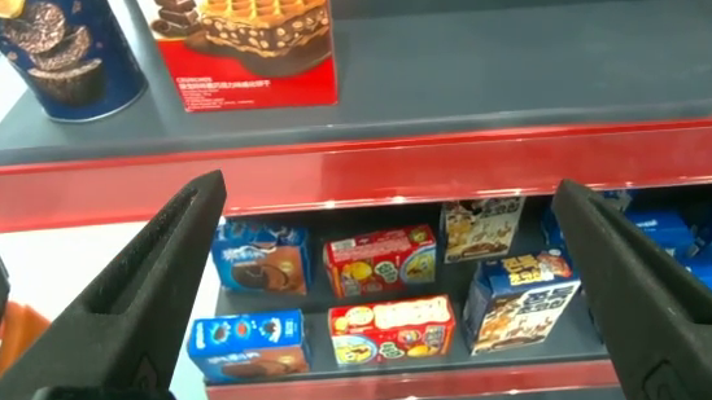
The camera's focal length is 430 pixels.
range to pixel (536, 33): 30.8cm
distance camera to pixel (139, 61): 29.8cm
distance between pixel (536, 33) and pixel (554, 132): 10.7cm
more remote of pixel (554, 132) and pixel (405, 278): pixel (405, 278)
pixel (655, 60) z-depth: 27.8cm
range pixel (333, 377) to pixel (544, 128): 44.3cm
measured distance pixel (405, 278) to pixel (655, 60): 43.1cm
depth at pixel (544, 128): 24.3cm
